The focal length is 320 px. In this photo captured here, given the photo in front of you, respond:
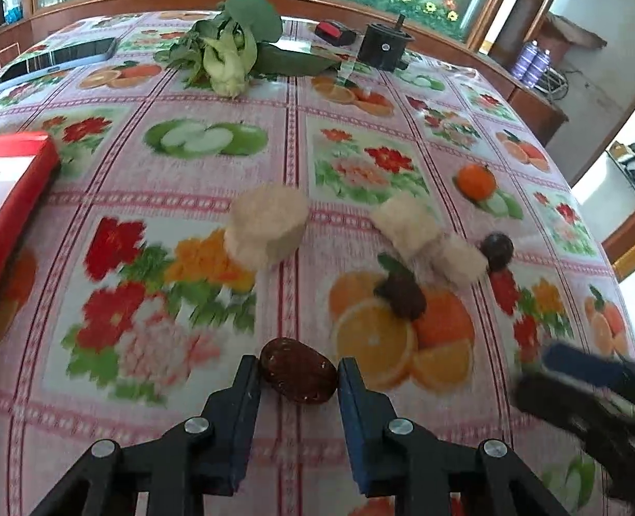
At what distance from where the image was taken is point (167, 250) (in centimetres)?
14.4

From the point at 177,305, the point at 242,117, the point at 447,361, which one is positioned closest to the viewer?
the point at 177,305

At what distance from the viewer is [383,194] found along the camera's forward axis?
21.0 cm

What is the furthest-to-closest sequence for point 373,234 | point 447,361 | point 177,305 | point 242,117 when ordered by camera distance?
1. point 242,117
2. point 373,234
3. point 447,361
4. point 177,305

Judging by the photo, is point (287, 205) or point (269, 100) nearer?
point (287, 205)

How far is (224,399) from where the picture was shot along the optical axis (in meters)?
0.087

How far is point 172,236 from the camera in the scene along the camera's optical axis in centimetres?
15.0

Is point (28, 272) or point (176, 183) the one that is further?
point (176, 183)

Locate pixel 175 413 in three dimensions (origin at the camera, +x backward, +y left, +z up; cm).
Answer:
(-10.4, 5.5, -6.0)

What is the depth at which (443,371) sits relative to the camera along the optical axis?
147 millimetres

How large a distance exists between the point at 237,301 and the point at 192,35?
274 mm

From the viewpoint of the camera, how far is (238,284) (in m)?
0.145

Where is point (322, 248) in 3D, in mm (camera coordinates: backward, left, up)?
(-169, -2, 5)

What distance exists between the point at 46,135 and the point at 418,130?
30.8 centimetres

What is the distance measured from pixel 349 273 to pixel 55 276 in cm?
15.2

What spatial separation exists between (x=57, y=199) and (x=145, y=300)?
97 mm

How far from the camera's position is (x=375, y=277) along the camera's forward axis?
16.9 cm

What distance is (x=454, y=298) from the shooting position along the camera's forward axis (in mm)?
176

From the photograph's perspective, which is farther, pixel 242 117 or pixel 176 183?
pixel 242 117

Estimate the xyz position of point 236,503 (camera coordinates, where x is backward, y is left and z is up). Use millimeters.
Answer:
(-91, 29, -91)

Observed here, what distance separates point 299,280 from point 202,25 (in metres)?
0.265

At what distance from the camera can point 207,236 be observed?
0.155 meters

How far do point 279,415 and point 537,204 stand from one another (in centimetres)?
32.4
